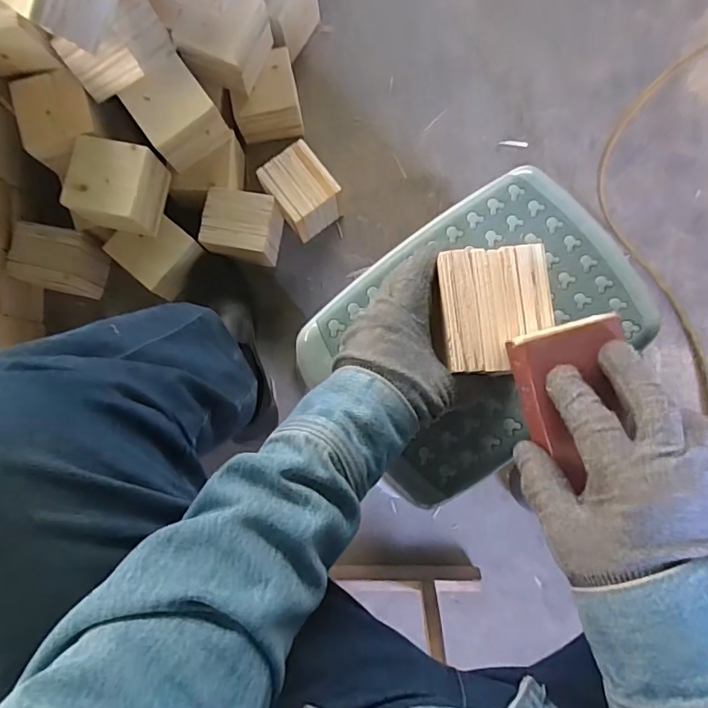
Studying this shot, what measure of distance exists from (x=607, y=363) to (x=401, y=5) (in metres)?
0.771

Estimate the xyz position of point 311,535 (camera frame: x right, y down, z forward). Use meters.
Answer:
(-0.025, 0.108, 0.303)

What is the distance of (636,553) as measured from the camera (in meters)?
0.272

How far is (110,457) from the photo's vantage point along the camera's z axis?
31.7cm

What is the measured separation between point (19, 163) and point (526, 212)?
73.1 centimetres

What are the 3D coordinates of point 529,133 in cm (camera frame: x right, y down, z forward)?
(27.9, -35.1, 81.2)

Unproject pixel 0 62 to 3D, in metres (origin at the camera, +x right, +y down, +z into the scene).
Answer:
(-0.466, -0.384, 0.674)

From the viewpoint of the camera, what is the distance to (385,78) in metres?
0.825

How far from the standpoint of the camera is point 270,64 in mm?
754

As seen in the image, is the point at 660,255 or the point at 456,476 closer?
the point at 456,476

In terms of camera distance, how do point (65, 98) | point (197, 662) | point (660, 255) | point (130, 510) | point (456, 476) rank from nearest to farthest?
1. point (197, 662)
2. point (130, 510)
3. point (456, 476)
4. point (65, 98)
5. point (660, 255)

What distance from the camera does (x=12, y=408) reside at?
285mm

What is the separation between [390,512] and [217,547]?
49.8cm

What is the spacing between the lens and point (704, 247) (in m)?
0.786

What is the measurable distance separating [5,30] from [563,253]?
710mm

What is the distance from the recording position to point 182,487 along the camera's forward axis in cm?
36.3

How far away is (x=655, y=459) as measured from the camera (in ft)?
0.935

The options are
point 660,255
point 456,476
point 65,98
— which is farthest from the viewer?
point 660,255

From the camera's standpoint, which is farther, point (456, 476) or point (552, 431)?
point (456, 476)

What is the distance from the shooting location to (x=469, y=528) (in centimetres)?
74.3

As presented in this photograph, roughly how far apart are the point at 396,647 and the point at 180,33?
77.4 cm

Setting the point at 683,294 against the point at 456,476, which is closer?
the point at 456,476

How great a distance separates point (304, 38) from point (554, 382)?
73.1 cm
